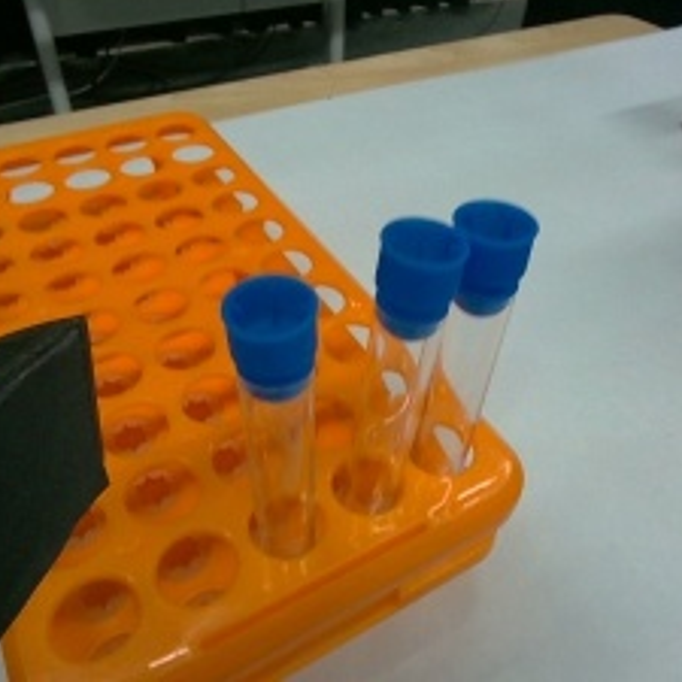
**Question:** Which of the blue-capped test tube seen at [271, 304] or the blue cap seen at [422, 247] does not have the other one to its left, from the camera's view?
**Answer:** The blue-capped test tube.

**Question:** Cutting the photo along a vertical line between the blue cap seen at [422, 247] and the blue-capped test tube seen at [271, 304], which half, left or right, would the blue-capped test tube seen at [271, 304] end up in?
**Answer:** Left.

